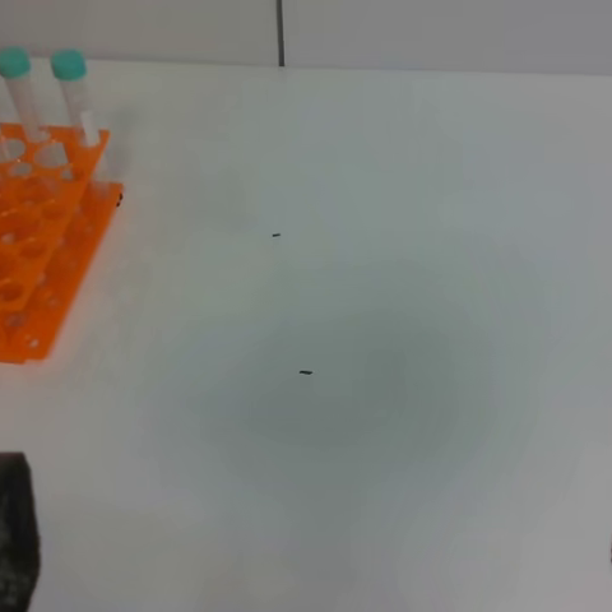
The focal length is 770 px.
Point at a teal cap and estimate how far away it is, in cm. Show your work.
Pixel: (68, 64)
Endpoints: (51, 65), (84, 65)
Apparent span = 84 − 51 = 33 px
Real span ≈ 2.0 cm
Distance from the camera = focal length × real span ÷ apparent span = 770 × 2.0 ÷ 33 = 46.7 cm
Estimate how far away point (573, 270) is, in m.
0.526
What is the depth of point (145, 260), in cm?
53.7
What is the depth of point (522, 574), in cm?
39.0
